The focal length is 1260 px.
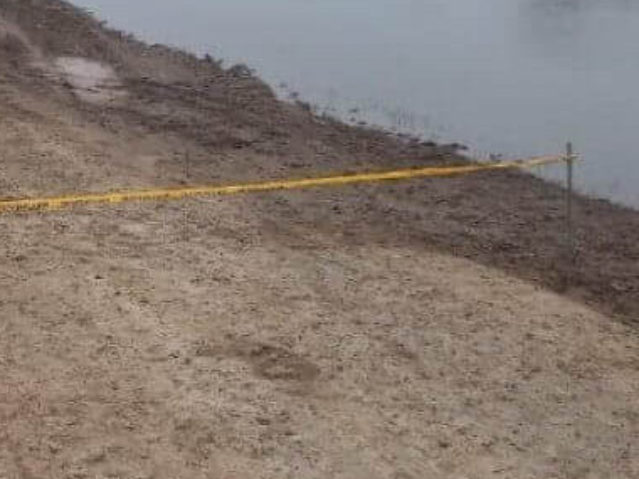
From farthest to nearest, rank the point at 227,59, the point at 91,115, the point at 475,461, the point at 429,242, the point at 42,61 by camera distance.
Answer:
the point at 227,59, the point at 42,61, the point at 91,115, the point at 429,242, the point at 475,461

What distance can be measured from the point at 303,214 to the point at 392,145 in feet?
15.0

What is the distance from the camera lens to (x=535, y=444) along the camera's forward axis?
524 centimetres

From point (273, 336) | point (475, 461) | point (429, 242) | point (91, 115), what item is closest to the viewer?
point (475, 461)

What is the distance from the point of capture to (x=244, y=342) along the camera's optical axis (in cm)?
603

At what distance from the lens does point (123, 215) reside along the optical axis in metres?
8.14

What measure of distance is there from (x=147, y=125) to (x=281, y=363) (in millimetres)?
7084

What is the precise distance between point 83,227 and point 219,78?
952 centimetres

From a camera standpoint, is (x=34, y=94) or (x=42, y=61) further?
(x=42, y=61)

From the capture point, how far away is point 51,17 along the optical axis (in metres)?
21.6

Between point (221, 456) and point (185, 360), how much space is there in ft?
3.14

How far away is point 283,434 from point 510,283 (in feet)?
9.65

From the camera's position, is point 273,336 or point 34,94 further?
point 34,94

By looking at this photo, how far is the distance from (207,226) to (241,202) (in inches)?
35.6

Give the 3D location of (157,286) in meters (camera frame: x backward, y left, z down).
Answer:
(-6.69, 0.86, 0.25)

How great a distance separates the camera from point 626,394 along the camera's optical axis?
5.95 metres

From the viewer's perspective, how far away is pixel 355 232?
8.53m

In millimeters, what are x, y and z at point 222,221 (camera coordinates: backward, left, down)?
(-8335, 642, -122)

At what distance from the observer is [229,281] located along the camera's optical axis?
6.93 m

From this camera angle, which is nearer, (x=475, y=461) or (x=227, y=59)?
(x=475, y=461)

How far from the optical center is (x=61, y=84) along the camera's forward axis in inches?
575

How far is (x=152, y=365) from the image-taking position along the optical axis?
5600mm

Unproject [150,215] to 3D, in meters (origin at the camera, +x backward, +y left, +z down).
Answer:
(-8.23, 1.11, -0.15)
